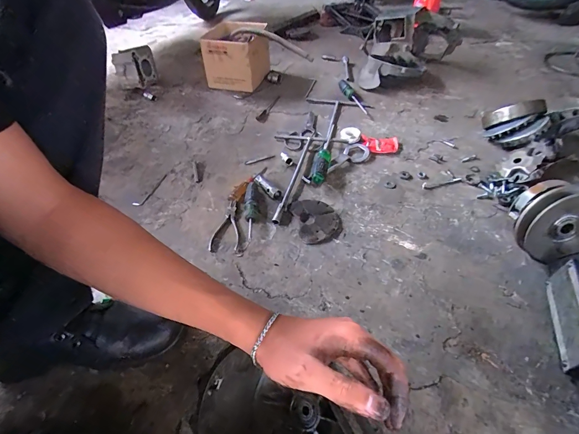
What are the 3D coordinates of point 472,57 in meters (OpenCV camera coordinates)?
(0.690, -0.602, 1.194)

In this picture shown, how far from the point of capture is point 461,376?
1.417 ft

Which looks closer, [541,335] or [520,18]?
[541,335]

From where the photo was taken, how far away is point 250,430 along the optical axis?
0.37 metres

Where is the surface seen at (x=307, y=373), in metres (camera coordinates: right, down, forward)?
(0.013, 0.115, 0.232)

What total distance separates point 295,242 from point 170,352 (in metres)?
0.27

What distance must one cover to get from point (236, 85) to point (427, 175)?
24.98 inches

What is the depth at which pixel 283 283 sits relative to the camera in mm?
542

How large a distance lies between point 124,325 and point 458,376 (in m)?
0.46

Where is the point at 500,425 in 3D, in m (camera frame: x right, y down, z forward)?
(0.264, 0.260, 0.395)

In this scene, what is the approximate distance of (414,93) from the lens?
99.1cm

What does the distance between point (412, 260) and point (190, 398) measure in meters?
0.41

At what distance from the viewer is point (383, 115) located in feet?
2.91

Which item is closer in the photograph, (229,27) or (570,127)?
(570,127)

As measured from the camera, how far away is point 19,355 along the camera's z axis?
14.65 inches

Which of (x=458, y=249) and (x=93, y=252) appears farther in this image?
(x=458, y=249)

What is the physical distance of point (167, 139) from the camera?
2.782 feet

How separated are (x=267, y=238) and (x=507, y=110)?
637 millimetres

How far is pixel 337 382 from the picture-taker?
8.94 inches

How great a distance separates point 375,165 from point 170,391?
60.2cm

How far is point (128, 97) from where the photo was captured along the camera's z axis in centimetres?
100.2

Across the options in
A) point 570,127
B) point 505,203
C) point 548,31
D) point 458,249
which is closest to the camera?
point 458,249

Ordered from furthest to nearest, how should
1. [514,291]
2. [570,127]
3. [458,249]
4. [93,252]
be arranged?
[570,127], [458,249], [514,291], [93,252]
